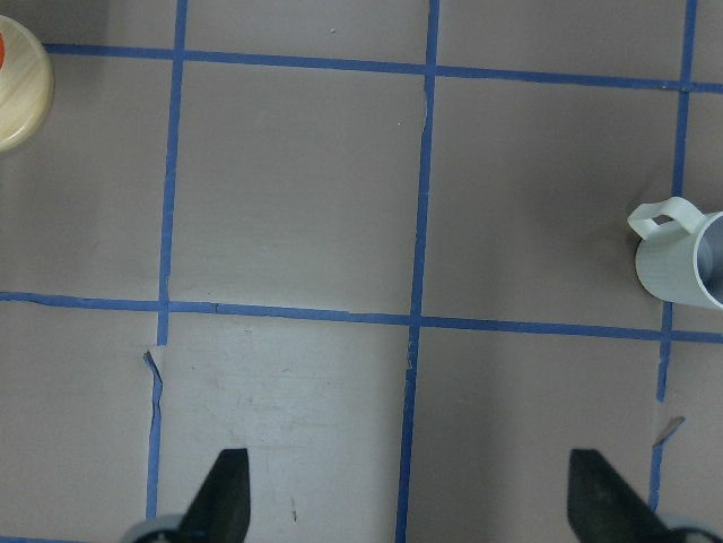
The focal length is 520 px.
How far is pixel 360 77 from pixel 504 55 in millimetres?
136

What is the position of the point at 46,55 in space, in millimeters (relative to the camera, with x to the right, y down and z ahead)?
(-286, -192, 465)

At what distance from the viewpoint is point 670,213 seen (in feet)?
1.371

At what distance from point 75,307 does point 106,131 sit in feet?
0.550

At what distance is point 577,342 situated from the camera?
497mm

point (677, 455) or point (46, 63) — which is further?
point (677, 455)

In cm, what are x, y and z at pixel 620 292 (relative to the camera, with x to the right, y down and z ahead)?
(24.2, 2.1, 49.7)

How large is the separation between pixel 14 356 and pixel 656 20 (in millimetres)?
686

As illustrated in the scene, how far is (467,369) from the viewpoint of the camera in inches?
19.57

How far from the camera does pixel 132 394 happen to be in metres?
0.495

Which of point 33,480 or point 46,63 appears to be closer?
point 46,63

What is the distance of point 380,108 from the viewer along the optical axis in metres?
0.491

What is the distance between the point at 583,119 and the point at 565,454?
1.045 ft

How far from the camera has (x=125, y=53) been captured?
488mm

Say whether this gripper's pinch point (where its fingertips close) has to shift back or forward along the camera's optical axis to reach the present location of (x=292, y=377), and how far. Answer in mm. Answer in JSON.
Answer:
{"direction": "forward", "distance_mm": 335}

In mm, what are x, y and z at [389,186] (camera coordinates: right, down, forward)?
(21, -80, 493)

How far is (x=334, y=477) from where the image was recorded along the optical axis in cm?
49.8

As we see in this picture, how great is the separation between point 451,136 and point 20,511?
1.787 feet

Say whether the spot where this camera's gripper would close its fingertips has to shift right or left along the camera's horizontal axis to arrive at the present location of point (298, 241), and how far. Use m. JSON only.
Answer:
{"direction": "left", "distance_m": 0.076}

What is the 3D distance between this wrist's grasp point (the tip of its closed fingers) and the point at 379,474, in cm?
36.4

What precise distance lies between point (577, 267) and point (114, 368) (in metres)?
0.449

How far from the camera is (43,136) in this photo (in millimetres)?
490

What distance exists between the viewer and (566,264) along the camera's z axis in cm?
49.6

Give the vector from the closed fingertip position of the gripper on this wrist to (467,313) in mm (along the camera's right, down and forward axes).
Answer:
(84, -17, 335)
